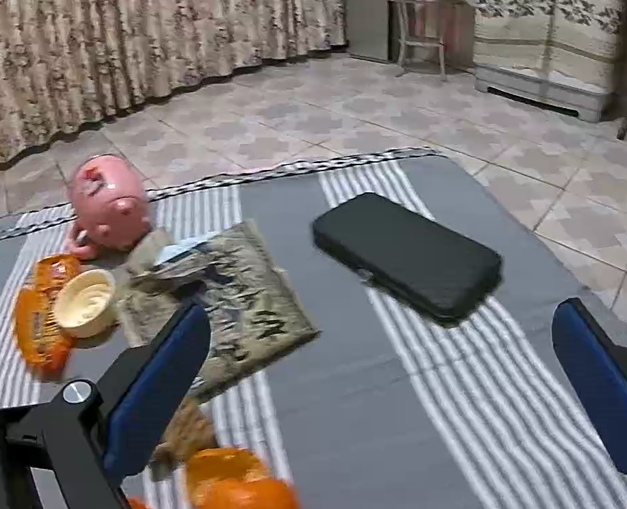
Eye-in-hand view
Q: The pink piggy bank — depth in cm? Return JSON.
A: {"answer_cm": 34.7}
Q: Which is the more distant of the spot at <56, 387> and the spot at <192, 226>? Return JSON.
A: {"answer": "spot at <192, 226>"}
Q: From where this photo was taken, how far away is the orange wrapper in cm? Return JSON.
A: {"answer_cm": 30.1}
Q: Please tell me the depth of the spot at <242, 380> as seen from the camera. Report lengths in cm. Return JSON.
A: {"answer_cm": 26.5}
